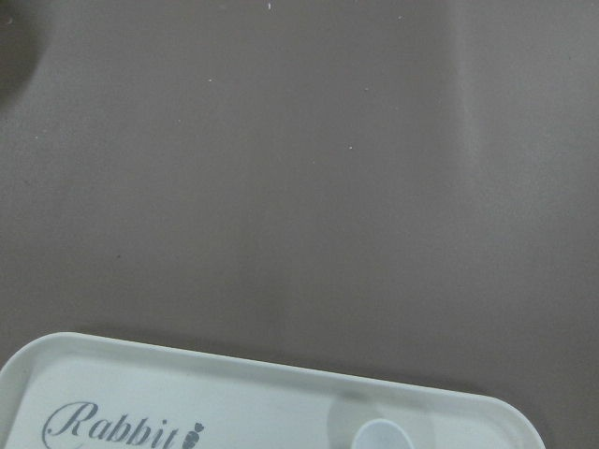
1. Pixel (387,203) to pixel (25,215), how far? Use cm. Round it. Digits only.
25
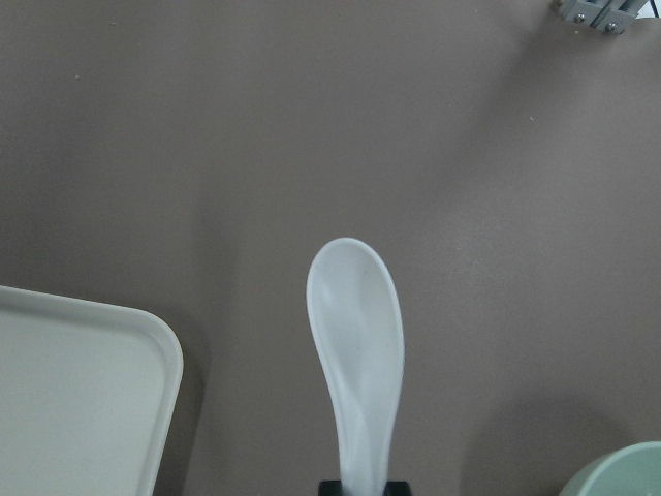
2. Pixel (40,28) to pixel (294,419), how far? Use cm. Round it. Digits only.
33
